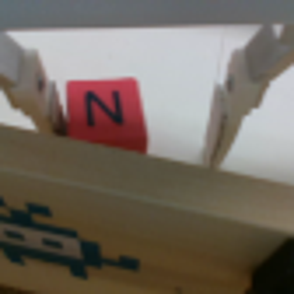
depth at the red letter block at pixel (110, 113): 16.2 cm
